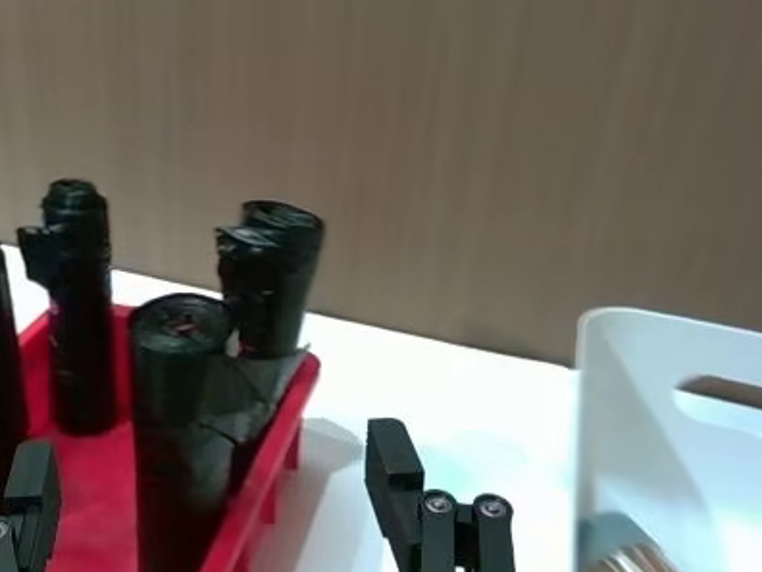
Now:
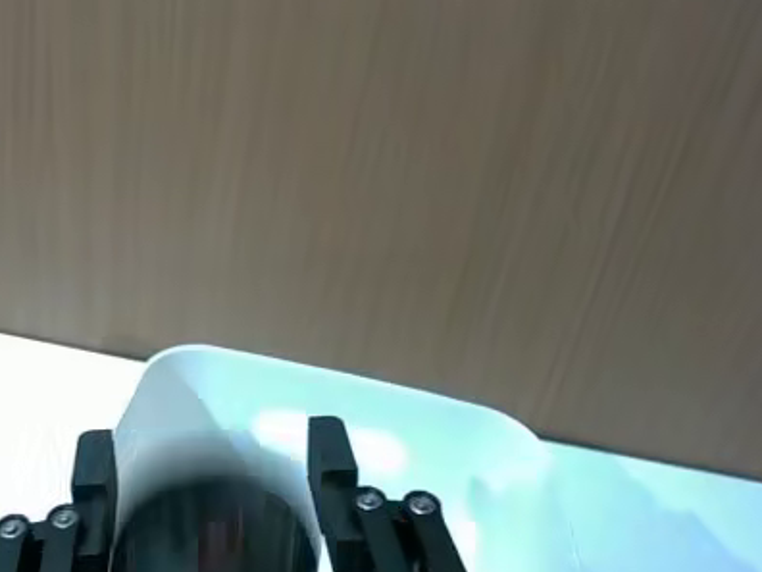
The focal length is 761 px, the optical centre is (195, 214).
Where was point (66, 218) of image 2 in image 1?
[435, 211]
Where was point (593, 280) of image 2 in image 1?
out of view
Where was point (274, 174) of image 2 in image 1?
[660, 164]
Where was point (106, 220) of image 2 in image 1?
[476, 212]
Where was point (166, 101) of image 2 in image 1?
[553, 96]
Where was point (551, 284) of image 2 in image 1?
out of view
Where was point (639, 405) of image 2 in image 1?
out of view
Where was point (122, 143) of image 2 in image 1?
[502, 138]
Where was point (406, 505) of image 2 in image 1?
on the gripper
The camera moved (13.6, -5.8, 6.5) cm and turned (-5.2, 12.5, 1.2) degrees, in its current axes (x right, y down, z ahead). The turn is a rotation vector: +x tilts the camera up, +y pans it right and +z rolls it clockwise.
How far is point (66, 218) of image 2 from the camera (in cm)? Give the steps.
Same point in image 1: (435, 211)
Lens distortion: small
Without the rotation = (435, 211) rotated by (5.2, -12.5, -1.2) degrees = (261, 140)
Parallax in x = 261 - 66 = 195 px
Pixels from centre = 261 - 195 = 66 px
Depth = (focal length · move right - pixels from centre · move ahead) / parallax = (761 · 13.6 - 66 · 6.5) / 195 = (10349.6 - 429) / 195 = 9920.6 / 195 = 50.9 cm
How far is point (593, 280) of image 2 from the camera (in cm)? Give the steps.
Same point in image 1: out of view, so can't triangulate
Estimated depth ≈ 44.6 cm
